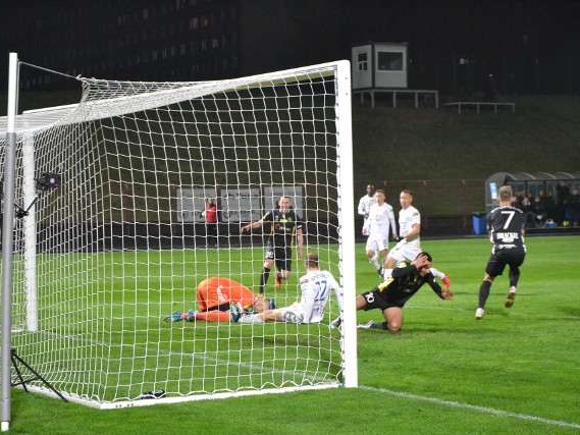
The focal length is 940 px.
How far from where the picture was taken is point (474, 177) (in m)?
51.9

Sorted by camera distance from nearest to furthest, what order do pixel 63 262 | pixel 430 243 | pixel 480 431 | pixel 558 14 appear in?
pixel 480 431 < pixel 63 262 < pixel 430 243 < pixel 558 14

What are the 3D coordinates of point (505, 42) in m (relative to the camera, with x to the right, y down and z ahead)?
(14.52, -11.84, 63.49)

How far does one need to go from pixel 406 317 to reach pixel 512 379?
16.1 ft

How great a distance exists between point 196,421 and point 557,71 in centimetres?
6341

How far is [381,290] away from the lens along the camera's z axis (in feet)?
38.3

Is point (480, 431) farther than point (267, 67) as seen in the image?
No

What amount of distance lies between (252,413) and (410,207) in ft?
32.9

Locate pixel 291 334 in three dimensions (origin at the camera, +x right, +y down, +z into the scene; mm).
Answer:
(12, 1423, 11406)

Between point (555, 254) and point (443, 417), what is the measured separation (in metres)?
21.3

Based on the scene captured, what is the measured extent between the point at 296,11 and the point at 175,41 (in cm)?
1126

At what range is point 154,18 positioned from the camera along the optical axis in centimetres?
4697

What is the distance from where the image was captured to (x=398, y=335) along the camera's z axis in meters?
11.4

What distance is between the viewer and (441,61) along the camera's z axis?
6194 centimetres

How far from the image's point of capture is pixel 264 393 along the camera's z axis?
7909mm

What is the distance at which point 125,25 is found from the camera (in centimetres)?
4672

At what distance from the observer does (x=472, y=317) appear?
13.2m

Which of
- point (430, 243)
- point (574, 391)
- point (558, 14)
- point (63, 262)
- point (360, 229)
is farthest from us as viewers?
point (558, 14)

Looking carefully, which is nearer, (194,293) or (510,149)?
(194,293)

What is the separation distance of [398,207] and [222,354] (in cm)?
3832

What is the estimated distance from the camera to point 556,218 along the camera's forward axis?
43.3m

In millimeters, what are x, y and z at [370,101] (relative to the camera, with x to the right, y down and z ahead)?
(4949, -7142, 57769)

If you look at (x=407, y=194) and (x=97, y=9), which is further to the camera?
(x=97, y=9)
